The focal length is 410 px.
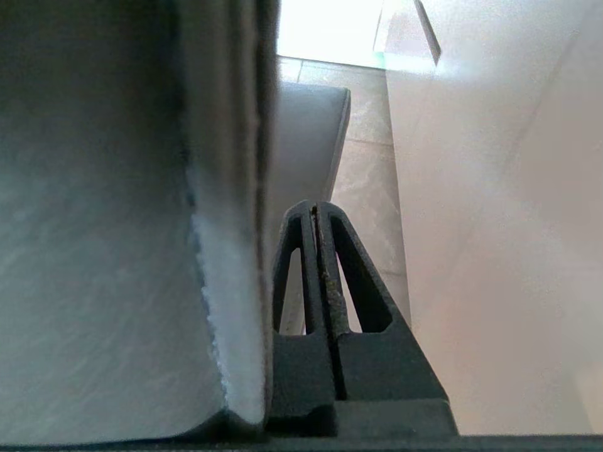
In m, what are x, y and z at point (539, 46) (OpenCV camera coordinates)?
(0.297, -0.224, 0.518)

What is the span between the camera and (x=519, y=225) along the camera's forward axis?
1.588 feet

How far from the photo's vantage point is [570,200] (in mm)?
392

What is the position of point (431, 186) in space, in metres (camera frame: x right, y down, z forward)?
(0.286, -0.087, 0.909)

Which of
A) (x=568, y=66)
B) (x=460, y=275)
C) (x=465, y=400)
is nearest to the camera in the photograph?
(x=568, y=66)

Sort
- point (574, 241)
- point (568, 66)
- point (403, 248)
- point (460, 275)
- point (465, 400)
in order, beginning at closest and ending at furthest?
point (574, 241), point (568, 66), point (465, 400), point (460, 275), point (403, 248)

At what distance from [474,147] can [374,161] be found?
2.426ft

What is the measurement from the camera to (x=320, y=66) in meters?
1.833

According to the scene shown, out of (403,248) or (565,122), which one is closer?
(565,122)

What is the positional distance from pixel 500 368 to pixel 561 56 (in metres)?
0.355

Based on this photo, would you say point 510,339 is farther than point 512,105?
No

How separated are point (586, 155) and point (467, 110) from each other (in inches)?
15.37

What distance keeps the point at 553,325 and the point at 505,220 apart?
173 millimetres

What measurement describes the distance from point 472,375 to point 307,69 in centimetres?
153.9

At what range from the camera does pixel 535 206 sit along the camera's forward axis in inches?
17.85

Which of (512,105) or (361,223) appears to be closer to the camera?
(512,105)

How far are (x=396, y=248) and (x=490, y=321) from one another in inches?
23.41

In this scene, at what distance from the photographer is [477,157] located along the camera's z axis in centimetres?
65.7

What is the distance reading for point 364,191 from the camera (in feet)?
4.204

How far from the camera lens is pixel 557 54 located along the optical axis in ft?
1.544

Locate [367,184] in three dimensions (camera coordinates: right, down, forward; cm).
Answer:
(21.2, -13.4, 131.2)

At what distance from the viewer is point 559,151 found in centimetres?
42.6

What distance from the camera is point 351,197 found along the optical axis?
4.116ft
